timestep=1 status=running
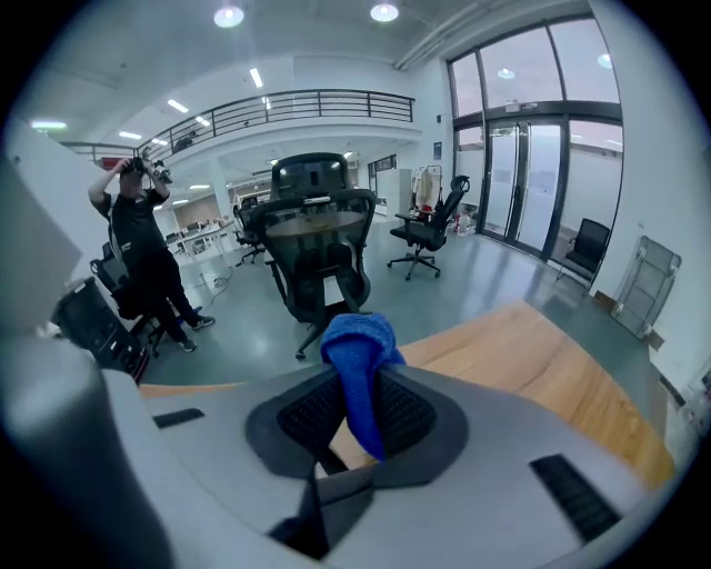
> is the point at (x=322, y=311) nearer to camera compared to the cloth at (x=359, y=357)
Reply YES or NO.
NO
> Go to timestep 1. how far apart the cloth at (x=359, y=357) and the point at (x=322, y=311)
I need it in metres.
Approximately 0.80 m.
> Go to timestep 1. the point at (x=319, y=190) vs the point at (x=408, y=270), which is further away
It's the point at (x=408, y=270).
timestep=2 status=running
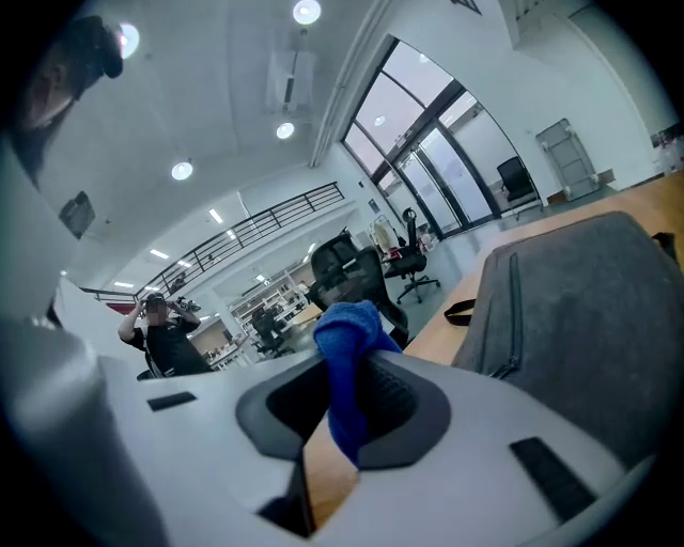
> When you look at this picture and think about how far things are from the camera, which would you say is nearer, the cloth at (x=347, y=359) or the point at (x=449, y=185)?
Looks like the cloth at (x=347, y=359).
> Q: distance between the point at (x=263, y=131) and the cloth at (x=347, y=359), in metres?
6.14 m
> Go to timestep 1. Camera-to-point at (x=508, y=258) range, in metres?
Close to 2.27 m.
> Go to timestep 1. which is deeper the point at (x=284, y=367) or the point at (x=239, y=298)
The point at (x=239, y=298) lies farther out.
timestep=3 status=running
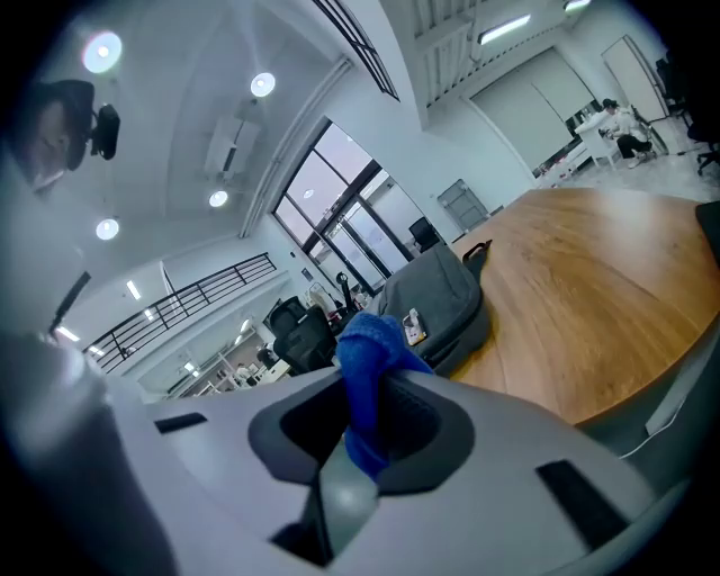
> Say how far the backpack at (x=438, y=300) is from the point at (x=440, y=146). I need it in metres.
Around 3.89 m.
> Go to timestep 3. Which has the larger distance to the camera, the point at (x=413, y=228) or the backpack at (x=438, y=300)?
The point at (x=413, y=228) is further away.
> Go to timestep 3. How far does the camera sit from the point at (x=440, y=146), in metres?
The camera is 2.69 m from the point at (x=440, y=146).
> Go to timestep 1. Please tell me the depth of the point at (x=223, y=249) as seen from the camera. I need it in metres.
The camera is 3.39 m from the point at (x=223, y=249).
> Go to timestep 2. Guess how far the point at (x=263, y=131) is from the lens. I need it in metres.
I'd say 3.78 m.
